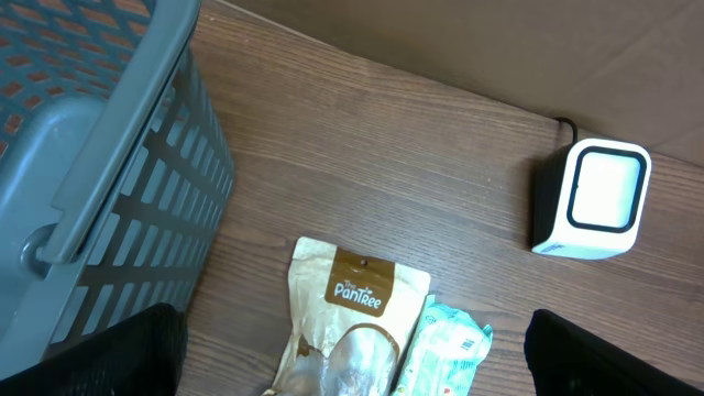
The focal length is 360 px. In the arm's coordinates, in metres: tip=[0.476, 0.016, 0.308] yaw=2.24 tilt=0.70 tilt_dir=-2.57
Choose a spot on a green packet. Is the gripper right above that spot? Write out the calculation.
Green packet: at (451, 344)
Spot straight below the gripper: (328, 297)
Error right in the image ≈ 0.131 m
Error up in the image ≈ -0.047 m
Image right, in the arm's axes = (cos(yaw), sin(yaw)) = (cos(2.24), sin(2.24)) = (-0.620, 0.784)
Image up, in the arm's axes = (-sin(yaw), cos(yaw)) = (-0.784, -0.620)
Move = error right × image right + error up × image up = 0.131 × (-0.620, 0.784) + (-0.047) × (-0.784, -0.620) = (-0.044, 0.132) m
Goal = tip + move = (0.476, 0.016) + (-0.044, 0.132) = (0.432, 0.148) m
Length of the move = √((-0.044)² + 0.132²) = 0.139 m
Lined up (within 0.02 m)? 0.139 ≥ 0.02, so no
